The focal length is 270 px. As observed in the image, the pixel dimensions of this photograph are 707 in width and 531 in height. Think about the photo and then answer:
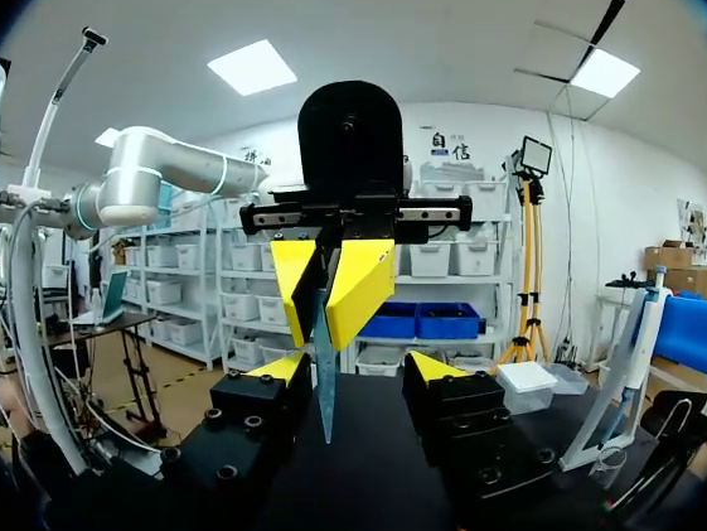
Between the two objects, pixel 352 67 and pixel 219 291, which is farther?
pixel 219 291

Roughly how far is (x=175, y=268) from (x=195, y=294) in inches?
20.51

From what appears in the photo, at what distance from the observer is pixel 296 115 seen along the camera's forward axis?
2.519 metres

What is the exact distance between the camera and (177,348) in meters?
2.270

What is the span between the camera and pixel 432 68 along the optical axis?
167.9 centimetres

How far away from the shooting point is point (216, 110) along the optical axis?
2.223 m

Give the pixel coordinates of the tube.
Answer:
(325,385)

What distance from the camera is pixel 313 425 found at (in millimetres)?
433

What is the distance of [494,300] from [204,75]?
326.5 centimetres

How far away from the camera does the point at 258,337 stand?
227.0cm

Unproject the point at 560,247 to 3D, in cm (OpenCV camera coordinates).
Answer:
(192.6, -14.9, 192.9)

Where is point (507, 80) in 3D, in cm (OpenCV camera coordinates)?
(133.9, -161.2, 160.8)

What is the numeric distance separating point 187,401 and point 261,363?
0.770m

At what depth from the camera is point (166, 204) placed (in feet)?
9.517

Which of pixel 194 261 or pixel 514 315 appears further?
pixel 194 261

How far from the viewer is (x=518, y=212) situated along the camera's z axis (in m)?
1.559

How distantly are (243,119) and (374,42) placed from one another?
175.0cm

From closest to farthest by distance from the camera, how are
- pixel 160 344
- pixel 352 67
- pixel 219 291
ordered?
pixel 352 67, pixel 219 291, pixel 160 344
